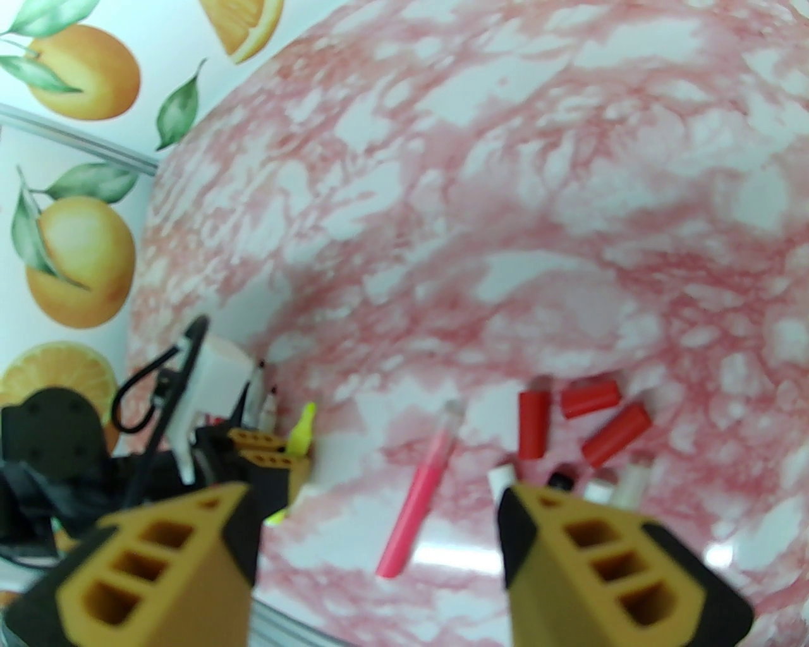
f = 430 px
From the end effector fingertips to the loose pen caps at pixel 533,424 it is 14.1 cm.
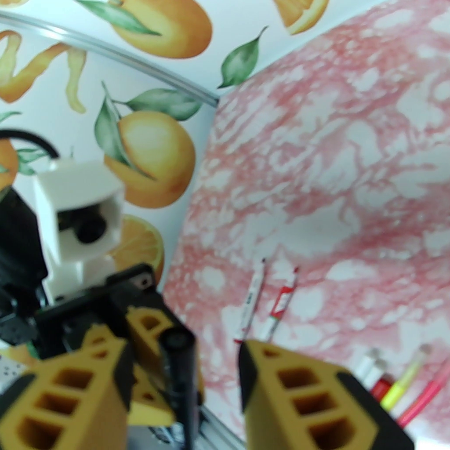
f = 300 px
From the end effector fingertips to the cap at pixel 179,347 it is 0.7 cm.
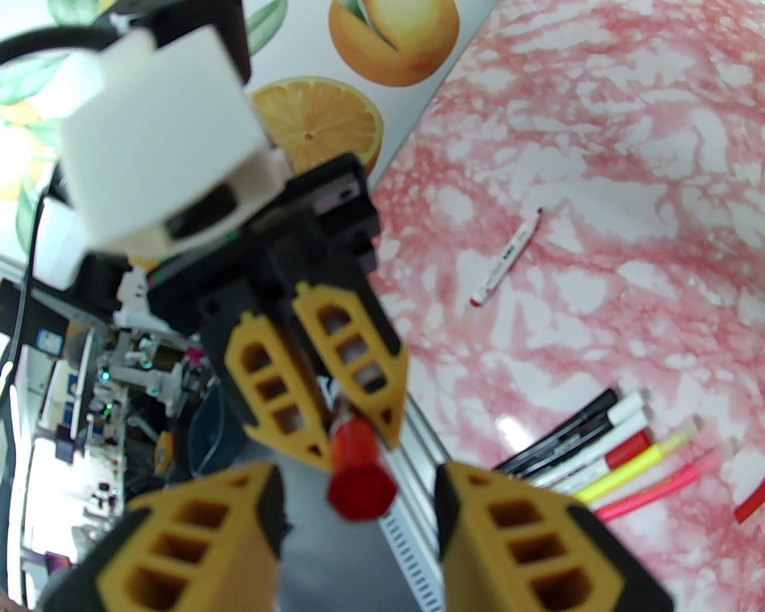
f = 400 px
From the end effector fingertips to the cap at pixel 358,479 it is 1.1 cm.
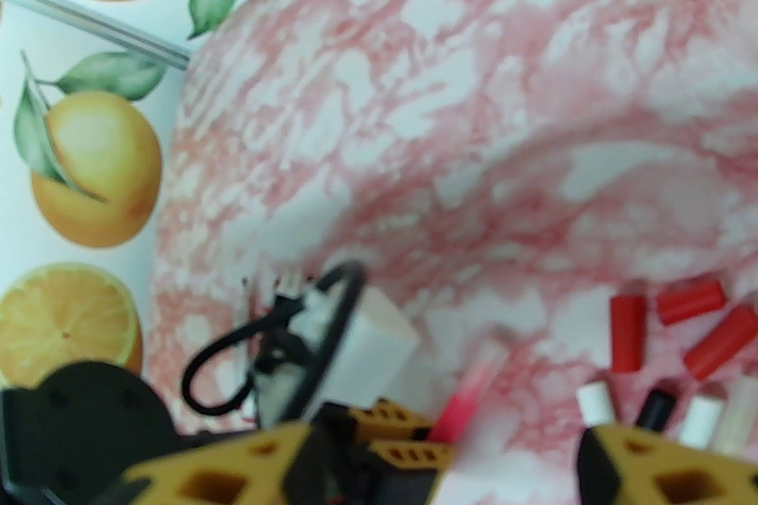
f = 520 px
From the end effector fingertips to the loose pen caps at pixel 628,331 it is 15.7 cm.
